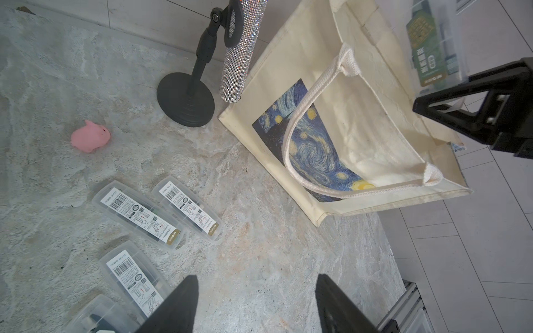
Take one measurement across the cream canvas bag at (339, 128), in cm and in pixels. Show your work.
Physical size ≈ 33.2 cm
Edges: (279, 31), (388, 208)
Size in the image = √((388 - 279)² + (208 - 31)²) = 208 px
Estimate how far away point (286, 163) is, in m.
0.312
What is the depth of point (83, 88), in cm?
29.5
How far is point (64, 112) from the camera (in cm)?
27.3
